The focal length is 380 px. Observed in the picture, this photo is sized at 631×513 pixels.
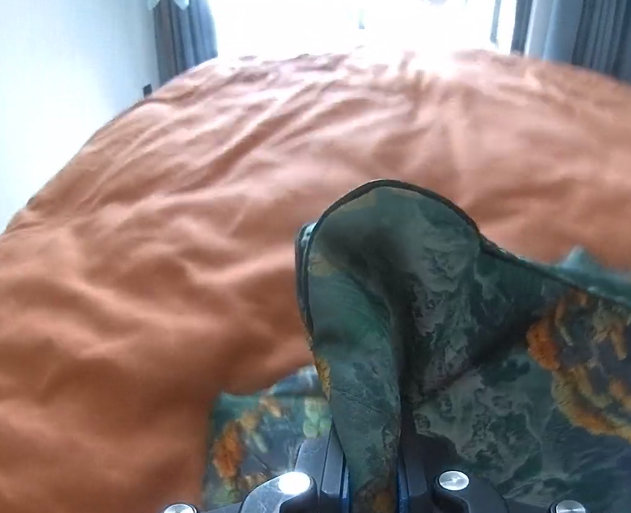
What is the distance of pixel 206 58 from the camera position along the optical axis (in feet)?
6.543

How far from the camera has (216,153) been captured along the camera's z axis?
43.4cm

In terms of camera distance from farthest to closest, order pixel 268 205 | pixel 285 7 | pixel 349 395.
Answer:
pixel 285 7 > pixel 268 205 > pixel 349 395

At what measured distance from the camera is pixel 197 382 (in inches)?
7.62

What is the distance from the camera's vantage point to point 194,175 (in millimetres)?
394

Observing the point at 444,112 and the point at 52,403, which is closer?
the point at 52,403

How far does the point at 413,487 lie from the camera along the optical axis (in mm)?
68

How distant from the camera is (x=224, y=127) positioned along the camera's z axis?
502mm

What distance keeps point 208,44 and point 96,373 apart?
2.271 metres

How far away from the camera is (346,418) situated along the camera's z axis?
8.9 centimetres

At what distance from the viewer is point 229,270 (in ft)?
0.862

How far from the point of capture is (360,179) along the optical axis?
362mm

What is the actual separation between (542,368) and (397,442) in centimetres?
11.1

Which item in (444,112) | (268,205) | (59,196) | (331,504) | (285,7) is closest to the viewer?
(331,504)

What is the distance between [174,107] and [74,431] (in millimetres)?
585

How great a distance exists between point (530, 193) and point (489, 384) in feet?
0.885

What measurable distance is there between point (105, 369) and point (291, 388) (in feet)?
0.388

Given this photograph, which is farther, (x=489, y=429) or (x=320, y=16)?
(x=320, y=16)

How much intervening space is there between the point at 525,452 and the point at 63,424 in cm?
24.5

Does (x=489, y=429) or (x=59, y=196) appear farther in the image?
(x=59, y=196)

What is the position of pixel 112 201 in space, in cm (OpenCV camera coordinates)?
(-22.1, -6.6, 37.1)

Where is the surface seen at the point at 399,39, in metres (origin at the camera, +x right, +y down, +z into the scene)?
(0.240, -0.711, 1.069)

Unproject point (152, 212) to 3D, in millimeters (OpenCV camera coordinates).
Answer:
(-153, -45, 336)
